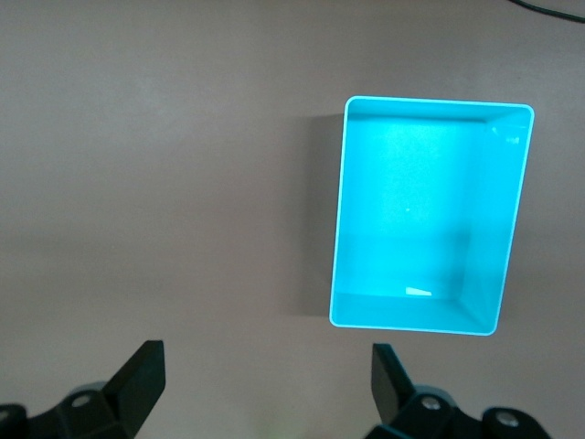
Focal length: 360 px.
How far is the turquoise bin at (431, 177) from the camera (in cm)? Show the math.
True span ≈ 25.2 cm
Edge pixels: (338, 208), (515, 221)
Apparent span = √((515 - 338)² + (221 - 208)²) = 177 px
Distance from the camera = focal length × true span / apparent span = 360 × 25.2 / 177 = 51.3 cm
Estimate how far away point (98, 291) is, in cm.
62.8
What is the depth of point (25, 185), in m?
0.594
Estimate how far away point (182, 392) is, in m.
0.663
